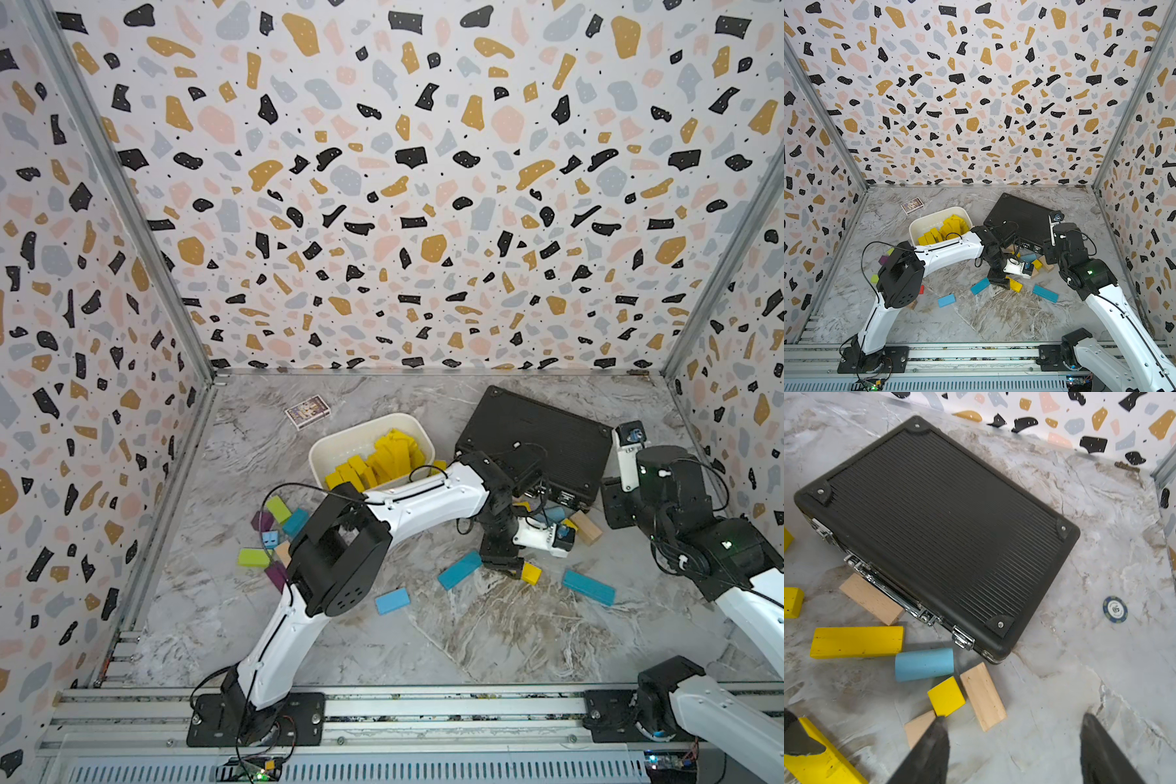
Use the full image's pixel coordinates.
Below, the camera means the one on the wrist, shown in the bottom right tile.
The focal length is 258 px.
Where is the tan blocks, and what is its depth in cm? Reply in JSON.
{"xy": [983, 699], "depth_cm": 27.6}
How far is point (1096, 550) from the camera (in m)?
0.431
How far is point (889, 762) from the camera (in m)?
0.260
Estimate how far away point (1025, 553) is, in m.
0.323
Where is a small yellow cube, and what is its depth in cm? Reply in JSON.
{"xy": [947, 695], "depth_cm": 26.9}
